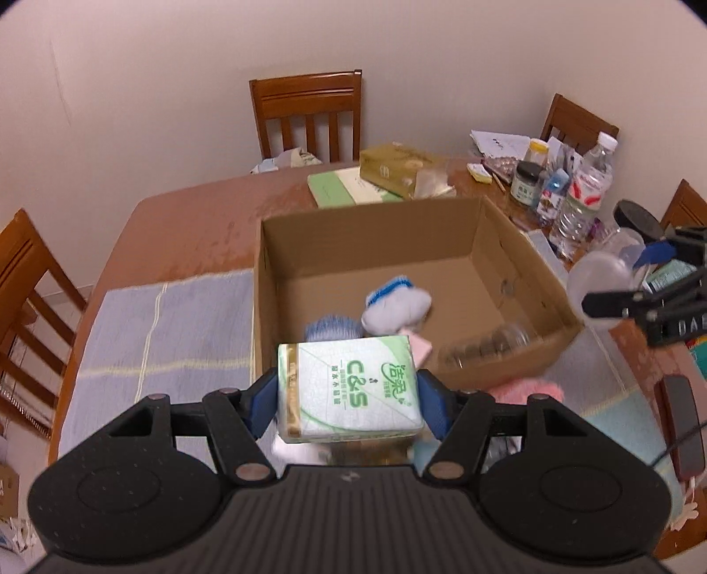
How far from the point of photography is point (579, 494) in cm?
4.4

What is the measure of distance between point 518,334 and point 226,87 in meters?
1.15

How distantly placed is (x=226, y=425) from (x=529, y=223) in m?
0.61

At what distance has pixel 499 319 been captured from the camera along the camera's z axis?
38.5cm

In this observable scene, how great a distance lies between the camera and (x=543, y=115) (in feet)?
3.77

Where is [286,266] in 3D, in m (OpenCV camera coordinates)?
(-0.080, -0.039, 0.409)

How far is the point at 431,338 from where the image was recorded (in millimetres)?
368

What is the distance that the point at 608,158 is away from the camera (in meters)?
0.35

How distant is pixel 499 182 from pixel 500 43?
84.8 centimetres

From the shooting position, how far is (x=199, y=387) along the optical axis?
12.72 inches

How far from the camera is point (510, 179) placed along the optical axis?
2.068ft

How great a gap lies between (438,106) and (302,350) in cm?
129.2

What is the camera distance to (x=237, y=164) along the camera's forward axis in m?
1.14

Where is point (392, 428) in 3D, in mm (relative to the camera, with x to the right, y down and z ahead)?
(17, 52, 124)

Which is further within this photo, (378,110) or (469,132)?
(469,132)

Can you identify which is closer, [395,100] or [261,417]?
[261,417]

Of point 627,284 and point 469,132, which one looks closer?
point 627,284

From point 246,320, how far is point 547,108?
1548 millimetres

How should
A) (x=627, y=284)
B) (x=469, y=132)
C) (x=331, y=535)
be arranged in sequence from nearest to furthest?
(x=331, y=535) → (x=627, y=284) → (x=469, y=132)

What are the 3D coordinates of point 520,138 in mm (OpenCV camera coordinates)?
(693, -642, 1090)

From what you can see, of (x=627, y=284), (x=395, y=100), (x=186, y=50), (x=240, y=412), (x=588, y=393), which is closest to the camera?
(x=240, y=412)

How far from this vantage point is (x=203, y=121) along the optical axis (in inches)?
38.80

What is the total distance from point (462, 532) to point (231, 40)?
4.077 feet
